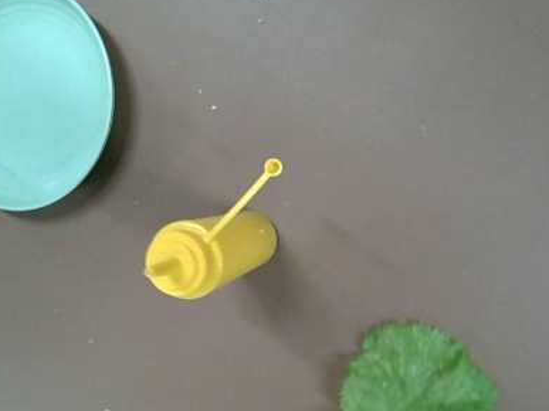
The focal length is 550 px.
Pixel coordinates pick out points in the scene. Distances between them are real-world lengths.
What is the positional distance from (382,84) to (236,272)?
0.186m

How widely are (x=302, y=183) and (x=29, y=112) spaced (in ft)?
0.853

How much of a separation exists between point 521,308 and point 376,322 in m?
0.108

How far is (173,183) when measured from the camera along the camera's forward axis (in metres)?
0.473

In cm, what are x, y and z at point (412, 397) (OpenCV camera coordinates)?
(10.8, 15.1, 42.3)

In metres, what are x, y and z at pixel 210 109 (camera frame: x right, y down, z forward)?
(-0.053, -0.079, 0.463)

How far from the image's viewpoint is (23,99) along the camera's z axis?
0.501m

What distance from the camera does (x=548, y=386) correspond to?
15.96 inches

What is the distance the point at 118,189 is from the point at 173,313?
4.76 inches

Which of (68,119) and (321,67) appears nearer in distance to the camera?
(321,67)

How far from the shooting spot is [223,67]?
1.506 ft

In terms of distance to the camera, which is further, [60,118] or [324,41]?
[60,118]

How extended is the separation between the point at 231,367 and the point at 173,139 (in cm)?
20.2

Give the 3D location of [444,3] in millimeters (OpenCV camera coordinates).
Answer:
(124, -147, 417)

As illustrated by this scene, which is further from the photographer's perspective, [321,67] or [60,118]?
[60,118]

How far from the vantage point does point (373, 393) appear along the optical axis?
42.7 centimetres

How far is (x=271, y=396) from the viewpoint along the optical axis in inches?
18.03

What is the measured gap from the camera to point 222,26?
45.8cm

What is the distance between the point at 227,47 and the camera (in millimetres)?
457

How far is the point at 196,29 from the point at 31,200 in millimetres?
208

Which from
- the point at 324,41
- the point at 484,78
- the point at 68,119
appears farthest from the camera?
the point at 68,119

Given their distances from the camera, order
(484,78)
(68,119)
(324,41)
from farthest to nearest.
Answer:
1. (68,119)
2. (324,41)
3. (484,78)

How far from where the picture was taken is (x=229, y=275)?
0.348 meters
